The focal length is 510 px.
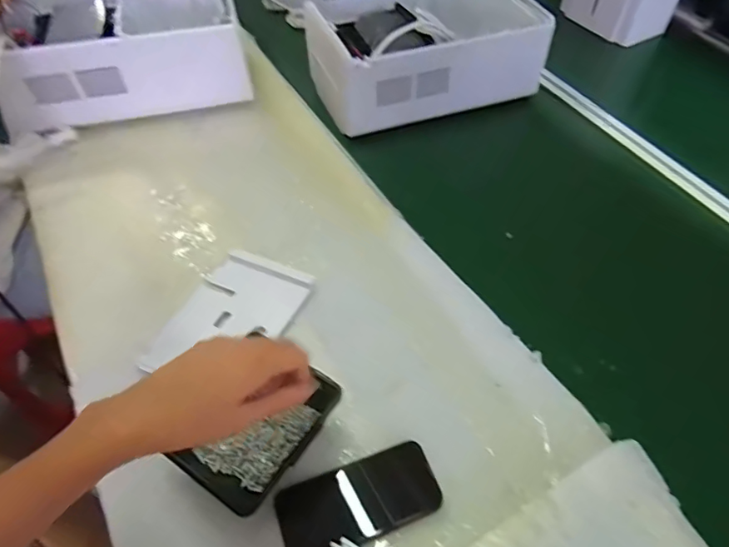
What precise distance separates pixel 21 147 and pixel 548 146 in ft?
2.76

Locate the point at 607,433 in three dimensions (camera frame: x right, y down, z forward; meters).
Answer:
(0.254, 0.168, 0.504)

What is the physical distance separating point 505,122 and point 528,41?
0.422 ft

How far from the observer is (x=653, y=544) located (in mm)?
427

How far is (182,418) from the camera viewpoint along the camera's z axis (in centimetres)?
36.5

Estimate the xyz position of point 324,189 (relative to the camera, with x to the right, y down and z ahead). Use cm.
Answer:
(-5.9, -12.4, 79.0)

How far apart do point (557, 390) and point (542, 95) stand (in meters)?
0.62

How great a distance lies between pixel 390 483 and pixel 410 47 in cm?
65.9

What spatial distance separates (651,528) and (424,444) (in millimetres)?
230

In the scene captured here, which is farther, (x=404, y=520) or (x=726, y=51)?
(x=726, y=51)

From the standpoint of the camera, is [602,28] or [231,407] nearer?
[231,407]

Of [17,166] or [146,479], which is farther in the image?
[17,166]

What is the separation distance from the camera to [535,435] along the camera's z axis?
51.7 centimetres

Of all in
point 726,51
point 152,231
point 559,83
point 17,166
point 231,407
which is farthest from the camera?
point 726,51

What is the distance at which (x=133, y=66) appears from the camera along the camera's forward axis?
832mm

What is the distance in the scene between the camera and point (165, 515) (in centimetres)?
46.6

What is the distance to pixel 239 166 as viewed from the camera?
81.1 centimetres

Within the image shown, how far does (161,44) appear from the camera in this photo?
81.4cm

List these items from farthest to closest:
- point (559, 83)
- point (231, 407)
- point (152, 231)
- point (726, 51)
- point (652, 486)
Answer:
point (726, 51) → point (559, 83) → point (152, 231) → point (652, 486) → point (231, 407)

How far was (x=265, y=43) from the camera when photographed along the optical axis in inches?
49.85

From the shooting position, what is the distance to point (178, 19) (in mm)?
980

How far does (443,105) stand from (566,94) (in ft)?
0.78

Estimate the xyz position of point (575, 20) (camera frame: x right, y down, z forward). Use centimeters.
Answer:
(48.5, -57.4, 118.4)
